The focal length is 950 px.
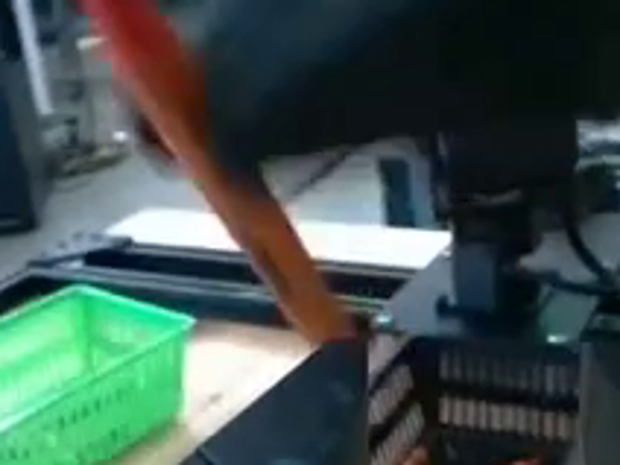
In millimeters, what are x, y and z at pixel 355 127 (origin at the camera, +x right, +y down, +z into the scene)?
(6, -14, 128)

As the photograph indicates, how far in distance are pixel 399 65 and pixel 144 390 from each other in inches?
16.51

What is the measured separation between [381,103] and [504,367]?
0.368 meters

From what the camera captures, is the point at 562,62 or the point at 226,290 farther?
the point at 226,290

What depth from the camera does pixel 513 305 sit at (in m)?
0.557

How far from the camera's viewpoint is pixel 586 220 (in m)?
0.640

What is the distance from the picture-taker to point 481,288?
55.7 cm

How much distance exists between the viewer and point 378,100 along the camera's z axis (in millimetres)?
128

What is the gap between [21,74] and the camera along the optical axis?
3.724 m

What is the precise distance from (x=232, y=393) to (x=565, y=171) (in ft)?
0.770

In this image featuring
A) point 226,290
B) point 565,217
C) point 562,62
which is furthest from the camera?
point 226,290

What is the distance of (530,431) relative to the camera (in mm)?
472

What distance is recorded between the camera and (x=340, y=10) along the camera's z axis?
0.407ft

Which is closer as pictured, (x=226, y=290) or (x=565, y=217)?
(x=565, y=217)

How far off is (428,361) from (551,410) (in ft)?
0.220

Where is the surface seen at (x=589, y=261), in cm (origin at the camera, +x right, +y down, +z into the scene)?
(17.6, 1.8, 58.2)

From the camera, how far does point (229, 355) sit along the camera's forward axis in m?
0.616

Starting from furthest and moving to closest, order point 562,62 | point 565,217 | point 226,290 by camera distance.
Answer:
point 226,290 → point 565,217 → point 562,62

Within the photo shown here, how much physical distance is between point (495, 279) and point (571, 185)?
71 mm

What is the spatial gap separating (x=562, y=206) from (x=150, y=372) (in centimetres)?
25.8

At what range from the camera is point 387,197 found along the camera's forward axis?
7.714 feet

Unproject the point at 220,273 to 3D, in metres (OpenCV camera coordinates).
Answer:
(-0.064, 0.031, 0.720)
